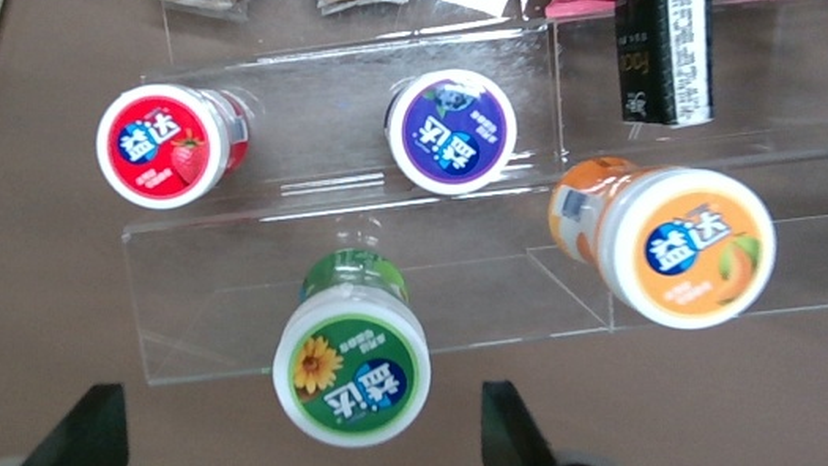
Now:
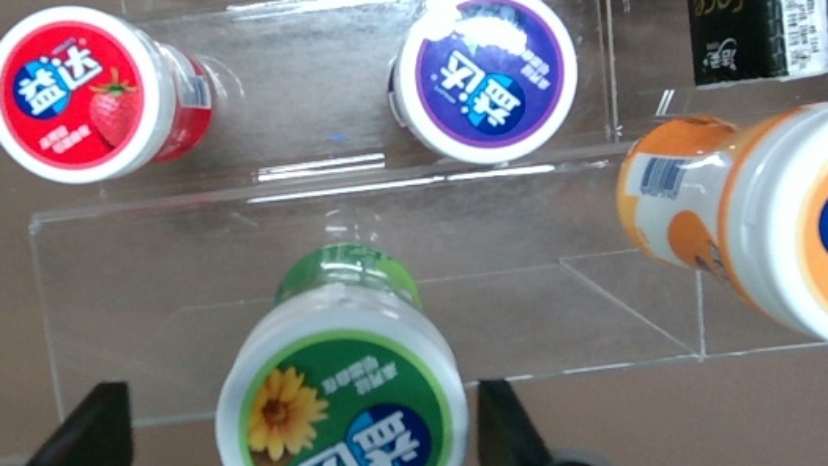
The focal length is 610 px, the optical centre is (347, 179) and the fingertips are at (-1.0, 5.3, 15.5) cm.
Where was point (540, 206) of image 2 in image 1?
[494, 220]
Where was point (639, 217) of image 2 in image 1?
[561, 231]
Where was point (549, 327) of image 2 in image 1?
[501, 307]
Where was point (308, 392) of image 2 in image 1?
[330, 352]
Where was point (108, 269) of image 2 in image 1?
[179, 267]
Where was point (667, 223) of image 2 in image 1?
[575, 238]
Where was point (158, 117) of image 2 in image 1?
[219, 161]
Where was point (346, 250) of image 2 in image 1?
[352, 254]
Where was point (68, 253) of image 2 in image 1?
[151, 256]
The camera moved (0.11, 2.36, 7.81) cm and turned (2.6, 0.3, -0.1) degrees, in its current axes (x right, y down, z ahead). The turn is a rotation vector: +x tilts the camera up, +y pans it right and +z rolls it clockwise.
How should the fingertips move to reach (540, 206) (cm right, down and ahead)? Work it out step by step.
In image 1: (494, 220)
Lens distortion: small
Without the rotation = (494, 220) rotated by (-2.6, -0.3, 0.1) degrees = (491, 248)
Shift in x = 491 - 540 = -49 px
Pixels from centre = 491 - 347 = 144 px
Depth = (focal length × move right - pixels from centre × move ahead) / shift = (610 × 0.11 - 144 × 7.81) / (-49) = (67.1 - 1124.64) / (-49) = -1057.54 / (-49) = 21.6 cm
Right of the camera = (x - centre x) × depth / focal length = (540 - 347) × 21.6 / 610 = 6.8 cm
Down from the camera = (y - centre y) × depth / focal length = (206 - 179) × 21.6 / 610 = 1.0 cm
Offset = (right, down, depth) - fingertips = (6.8, 1.0, 21.6) - (-1.0, 5.3, 15.5) = (7.8, -4.3, 6.1) cm
Would the fingertips close on that exact spot? no
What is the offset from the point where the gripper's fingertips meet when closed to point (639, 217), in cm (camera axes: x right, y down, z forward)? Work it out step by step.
In image 1: (561, 231)
Lens distortion: small
Without the rotation = (561, 231) rotated by (-2.6, -0.3, 0.1) degrees = (558, 259)
Shift in x = 558 - 639 = -81 px
Pixels from centre = 558 - 347 = 211 px
Depth = (focal length × move right - pixels from centre × move ahead) / shift = (610 × 0.11 - 211 × 7.81) / (-81) = (67.1 - 1647.91) / (-81) = -1580.81 / (-81) = 19.5 cm
Right of the camera = (x - centre x) × depth / focal length = (639 - 347) × 19.5 / 610 = 9.3 cm
Down from the camera = (y - centre y) × depth / focal length = (217 - 179) × 19.5 / 610 = 1.2 cm
Offset = (right, down, depth) - fingertips = (9.3, 1.2, 19.5) - (-1.0, 5.3, 15.5) = (10.3, -4.1, 4.0) cm
Would the fingertips close on that exact spot? no
